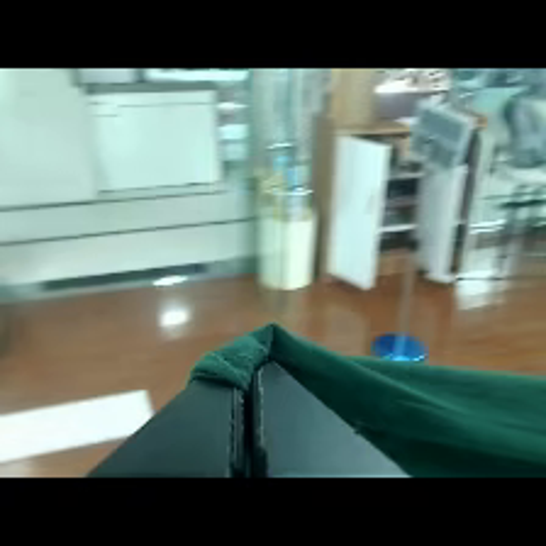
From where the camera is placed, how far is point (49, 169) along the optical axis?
11.225ft

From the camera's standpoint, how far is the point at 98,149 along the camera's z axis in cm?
346.5

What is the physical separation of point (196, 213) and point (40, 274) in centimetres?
107.9

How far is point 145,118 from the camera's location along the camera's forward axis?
347.0cm

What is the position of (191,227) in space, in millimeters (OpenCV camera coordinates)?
(-424, -368, 3953)

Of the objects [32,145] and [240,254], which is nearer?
[32,145]

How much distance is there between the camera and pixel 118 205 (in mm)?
3712

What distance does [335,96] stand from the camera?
11.705 ft

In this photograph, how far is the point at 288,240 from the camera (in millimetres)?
3918

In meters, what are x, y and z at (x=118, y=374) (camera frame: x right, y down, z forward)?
(-0.716, 0.483, 3.082)

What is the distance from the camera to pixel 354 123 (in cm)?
367.9

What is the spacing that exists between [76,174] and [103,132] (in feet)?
0.979

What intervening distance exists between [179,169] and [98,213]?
57.8 cm

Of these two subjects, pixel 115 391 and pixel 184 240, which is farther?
pixel 184 240

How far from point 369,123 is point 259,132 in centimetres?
69.7

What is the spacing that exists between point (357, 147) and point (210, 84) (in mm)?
984

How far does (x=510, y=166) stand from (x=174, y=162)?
2.327 meters

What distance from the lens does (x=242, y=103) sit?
11.854ft

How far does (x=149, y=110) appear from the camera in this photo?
136.18 inches

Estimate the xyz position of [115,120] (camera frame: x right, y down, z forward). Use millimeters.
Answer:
(-808, -946, 3416)

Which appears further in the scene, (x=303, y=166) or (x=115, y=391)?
(x=303, y=166)
